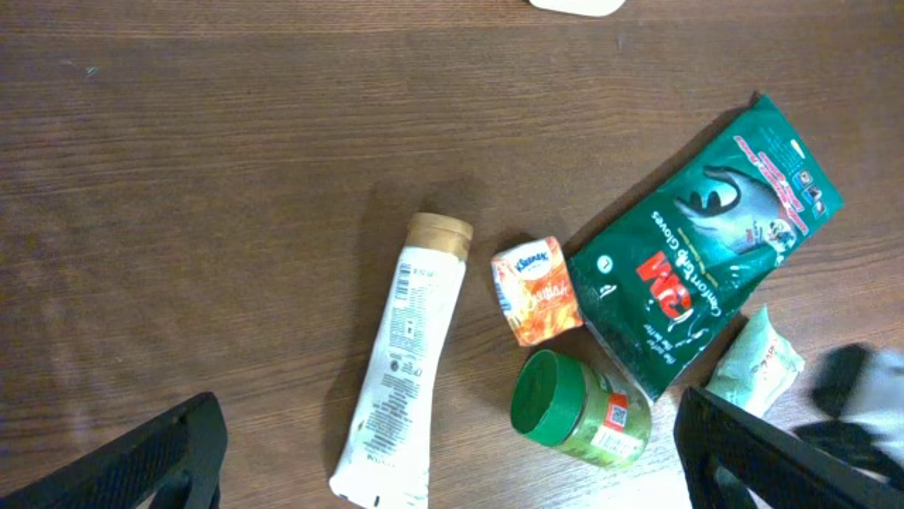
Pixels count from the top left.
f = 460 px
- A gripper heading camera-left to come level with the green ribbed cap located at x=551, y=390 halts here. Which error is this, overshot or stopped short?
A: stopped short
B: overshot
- B
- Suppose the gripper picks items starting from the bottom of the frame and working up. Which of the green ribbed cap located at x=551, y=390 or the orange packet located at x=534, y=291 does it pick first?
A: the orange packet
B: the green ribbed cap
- B
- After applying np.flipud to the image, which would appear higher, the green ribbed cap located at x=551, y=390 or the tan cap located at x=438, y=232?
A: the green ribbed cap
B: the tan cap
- A
